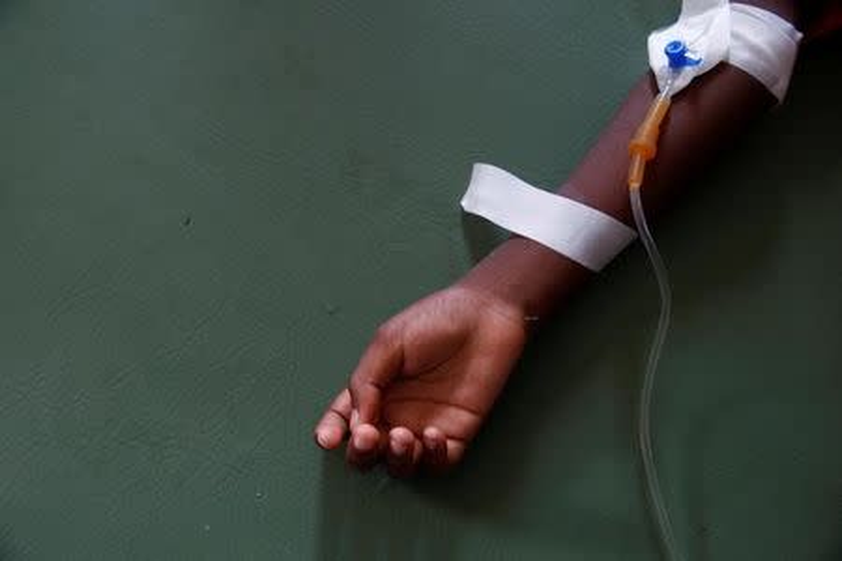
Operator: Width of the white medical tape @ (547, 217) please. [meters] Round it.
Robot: 0.03 m
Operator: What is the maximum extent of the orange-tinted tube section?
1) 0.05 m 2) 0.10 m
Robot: 1
